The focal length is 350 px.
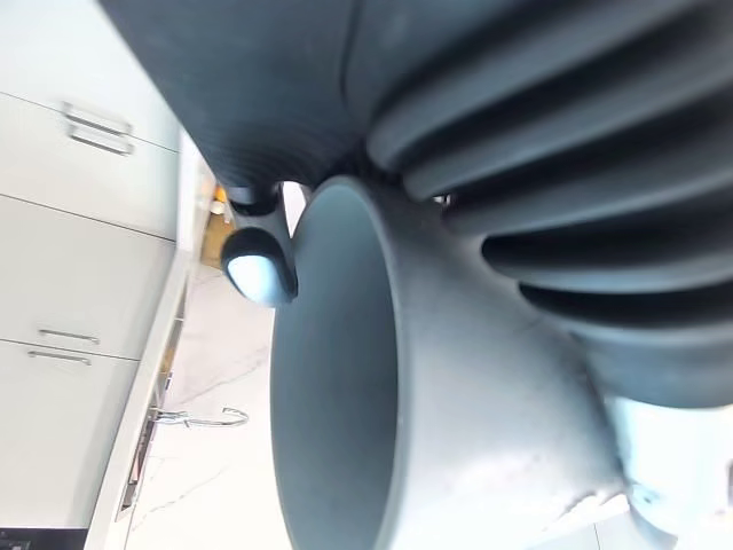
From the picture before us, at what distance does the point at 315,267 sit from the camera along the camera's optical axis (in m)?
0.135

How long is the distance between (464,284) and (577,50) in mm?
44

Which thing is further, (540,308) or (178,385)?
(178,385)

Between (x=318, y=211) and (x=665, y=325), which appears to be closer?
(x=665, y=325)

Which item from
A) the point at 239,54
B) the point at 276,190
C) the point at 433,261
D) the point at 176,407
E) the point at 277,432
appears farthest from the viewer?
the point at 176,407

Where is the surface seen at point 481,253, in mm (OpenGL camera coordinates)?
(23, 7, -76)

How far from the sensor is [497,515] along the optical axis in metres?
0.069

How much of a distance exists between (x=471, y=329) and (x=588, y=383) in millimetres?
32

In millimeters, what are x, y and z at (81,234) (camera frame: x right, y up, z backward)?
(-758, 131, -900)

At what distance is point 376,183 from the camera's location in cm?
8.1

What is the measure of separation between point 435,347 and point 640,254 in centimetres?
3.5

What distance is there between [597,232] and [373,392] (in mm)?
105

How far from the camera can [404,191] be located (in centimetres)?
8.2

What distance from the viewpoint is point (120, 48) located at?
2.372ft

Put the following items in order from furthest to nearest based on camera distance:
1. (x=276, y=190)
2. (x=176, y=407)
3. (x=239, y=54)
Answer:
(x=176, y=407) > (x=276, y=190) > (x=239, y=54)

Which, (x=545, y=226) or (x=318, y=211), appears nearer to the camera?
(x=545, y=226)

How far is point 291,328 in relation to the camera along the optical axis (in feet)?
0.493

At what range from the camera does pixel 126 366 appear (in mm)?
860

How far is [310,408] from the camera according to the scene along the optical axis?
144mm

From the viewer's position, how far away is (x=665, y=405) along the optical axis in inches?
2.49

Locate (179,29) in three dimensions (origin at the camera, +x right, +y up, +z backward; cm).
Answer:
(-2.7, 3.6, -4.8)

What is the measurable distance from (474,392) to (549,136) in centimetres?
4.6

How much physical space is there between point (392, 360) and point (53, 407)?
1.010 meters
